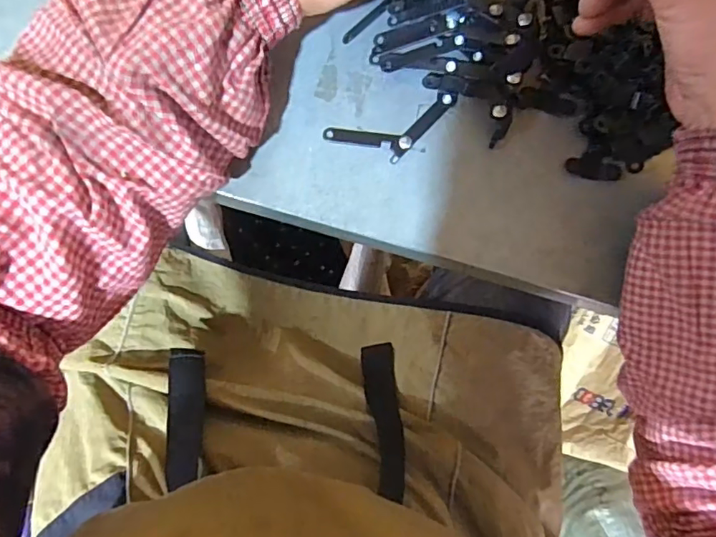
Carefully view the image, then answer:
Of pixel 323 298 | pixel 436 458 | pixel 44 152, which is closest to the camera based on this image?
pixel 44 152

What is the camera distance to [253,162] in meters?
0.312

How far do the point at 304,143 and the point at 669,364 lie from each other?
0.772ft

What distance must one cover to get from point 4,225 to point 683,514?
36.8cm

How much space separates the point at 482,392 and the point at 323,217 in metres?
0.282

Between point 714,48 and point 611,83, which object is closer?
point 714,48

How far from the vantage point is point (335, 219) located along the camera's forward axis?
1.028ft

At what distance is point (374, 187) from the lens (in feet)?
1.042

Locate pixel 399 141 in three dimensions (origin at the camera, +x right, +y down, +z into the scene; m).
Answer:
(0.025, -0.075, 0.318)

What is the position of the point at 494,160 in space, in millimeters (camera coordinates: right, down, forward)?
(83, -65, 326)

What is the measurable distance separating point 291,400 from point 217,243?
0.736 feet

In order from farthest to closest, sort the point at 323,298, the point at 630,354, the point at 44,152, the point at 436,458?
the point at 323,298 → the point at 436,458 → the point at 630,354 → the point at 44,152

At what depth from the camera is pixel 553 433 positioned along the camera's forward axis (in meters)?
0.509

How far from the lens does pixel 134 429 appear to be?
459 mm

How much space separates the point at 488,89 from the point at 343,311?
333mm

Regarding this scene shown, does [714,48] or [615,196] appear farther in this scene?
[615,196]

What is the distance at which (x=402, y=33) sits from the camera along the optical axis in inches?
12.84

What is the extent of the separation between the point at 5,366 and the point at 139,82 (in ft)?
0.432

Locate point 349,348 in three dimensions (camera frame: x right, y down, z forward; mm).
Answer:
(-10, 89, 598)

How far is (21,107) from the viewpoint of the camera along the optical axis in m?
0.229

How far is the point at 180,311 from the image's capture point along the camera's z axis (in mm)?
560

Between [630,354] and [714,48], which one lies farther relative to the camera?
[630,354]

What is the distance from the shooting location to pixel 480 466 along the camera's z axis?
0.468m
